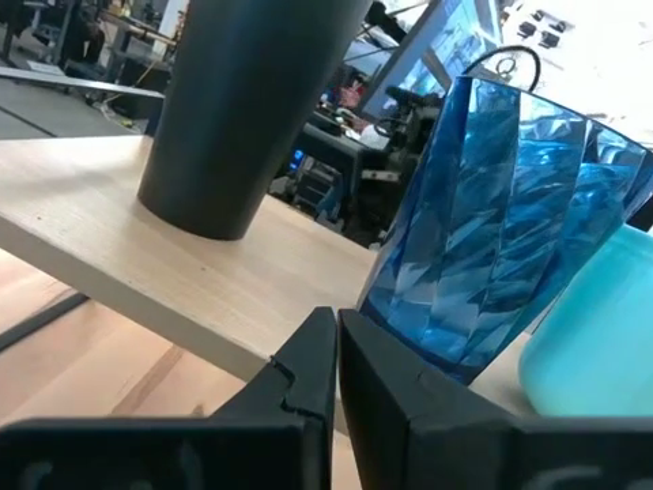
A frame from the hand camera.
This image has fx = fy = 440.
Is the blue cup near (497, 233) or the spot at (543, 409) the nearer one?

blue cup near (497, 233)

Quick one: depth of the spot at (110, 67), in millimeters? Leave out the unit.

3038

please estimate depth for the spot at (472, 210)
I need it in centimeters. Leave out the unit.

17.3

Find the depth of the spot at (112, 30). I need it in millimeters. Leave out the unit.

3027

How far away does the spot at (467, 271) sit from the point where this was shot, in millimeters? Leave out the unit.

180

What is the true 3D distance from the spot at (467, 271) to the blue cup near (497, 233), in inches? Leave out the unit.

0.7

